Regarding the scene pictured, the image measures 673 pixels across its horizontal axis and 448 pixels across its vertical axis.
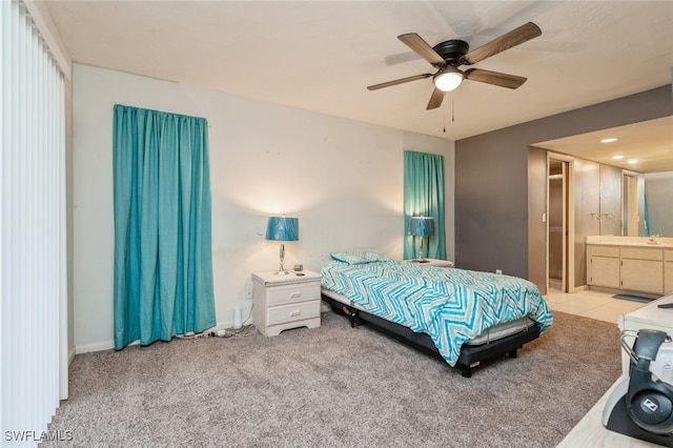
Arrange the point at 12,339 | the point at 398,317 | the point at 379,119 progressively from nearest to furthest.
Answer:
the point at 12,339
the point at 398,317
the point at 379,119

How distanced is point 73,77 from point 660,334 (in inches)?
157

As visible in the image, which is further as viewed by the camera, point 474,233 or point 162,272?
point 474,233

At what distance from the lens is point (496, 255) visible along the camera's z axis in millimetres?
4719

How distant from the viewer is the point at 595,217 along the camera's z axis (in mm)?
5309

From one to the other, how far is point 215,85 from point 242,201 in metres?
1.24

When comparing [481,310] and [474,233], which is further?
[474,233]

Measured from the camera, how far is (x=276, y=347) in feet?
9.27

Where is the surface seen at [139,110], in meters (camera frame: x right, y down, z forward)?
(-1.87, -1.07, 2.88)

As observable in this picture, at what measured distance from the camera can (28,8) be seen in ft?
4.90

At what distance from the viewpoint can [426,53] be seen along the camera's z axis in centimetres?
207

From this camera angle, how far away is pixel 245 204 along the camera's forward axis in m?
3.48

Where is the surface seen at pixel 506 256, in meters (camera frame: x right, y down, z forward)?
(2.56, 0.48, 4.59)

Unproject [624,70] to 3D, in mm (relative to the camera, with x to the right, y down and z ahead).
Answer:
(2691, -1432, 2844)

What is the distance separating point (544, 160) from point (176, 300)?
207 inches

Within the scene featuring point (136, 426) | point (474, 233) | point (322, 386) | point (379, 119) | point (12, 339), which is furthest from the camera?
point (474, 233)

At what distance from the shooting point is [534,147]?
174 inches

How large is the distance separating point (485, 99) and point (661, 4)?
1577mm

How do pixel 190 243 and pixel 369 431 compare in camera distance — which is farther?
pixel 190 243

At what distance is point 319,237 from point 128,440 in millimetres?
2684

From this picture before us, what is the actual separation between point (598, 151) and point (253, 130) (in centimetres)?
503

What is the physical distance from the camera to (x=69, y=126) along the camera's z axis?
262 centimetres

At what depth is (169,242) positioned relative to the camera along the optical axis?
2.95 meters
